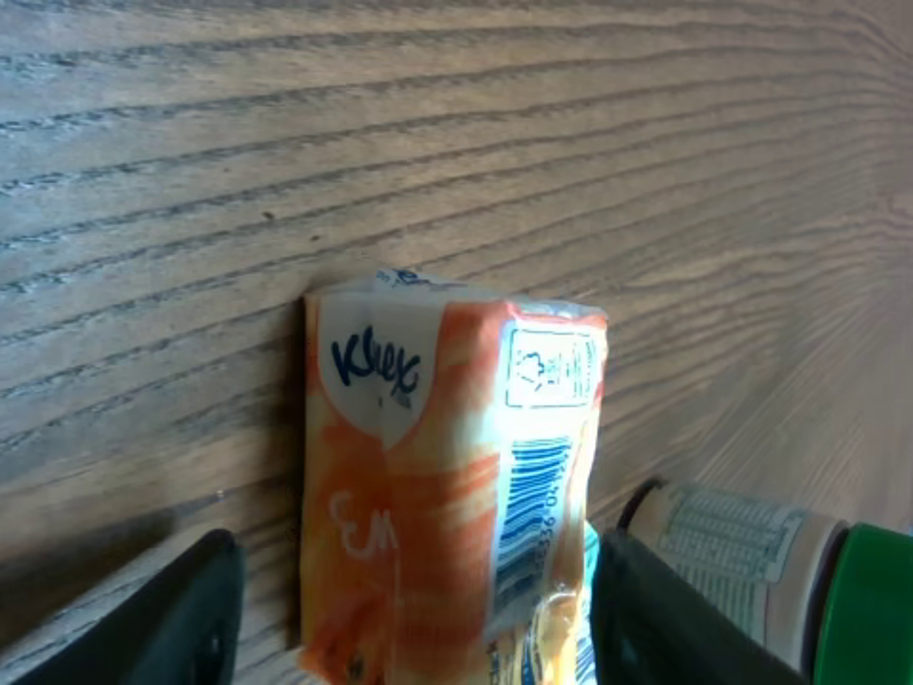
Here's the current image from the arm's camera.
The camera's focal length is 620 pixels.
In the plane at right angles to the fingers, the tool must move to align with the snack bag at (455, 368) by 0.7 cm right and 3.3 cm up.
